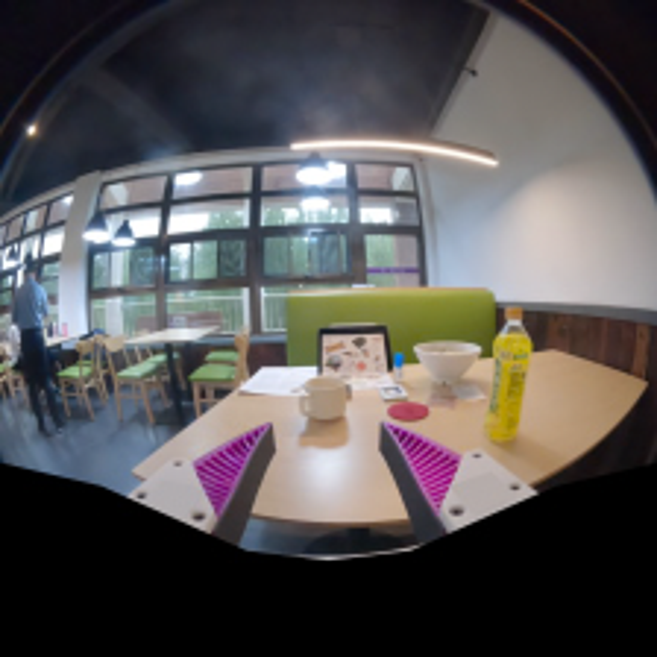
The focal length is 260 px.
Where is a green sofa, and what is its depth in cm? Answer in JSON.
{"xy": [391, 318], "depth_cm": 141.6}
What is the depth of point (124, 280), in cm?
260.3
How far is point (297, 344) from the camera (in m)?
1.422
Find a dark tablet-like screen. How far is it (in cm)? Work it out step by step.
Pixel: (353, 350)
Edge pixels: (318, 350), (388, 350)
Size in pixels = 388 − 318 = 70 px
True size ≈ 24.4 cm
Depth = focal length × true size / size in pixels = 260 × 24.4 / 70 = 90.6 cm
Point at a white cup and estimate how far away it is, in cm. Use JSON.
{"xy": [327, 397], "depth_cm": 48.0}
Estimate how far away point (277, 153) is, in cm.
241.7
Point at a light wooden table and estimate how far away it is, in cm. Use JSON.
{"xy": [329, 470], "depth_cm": 32.7}
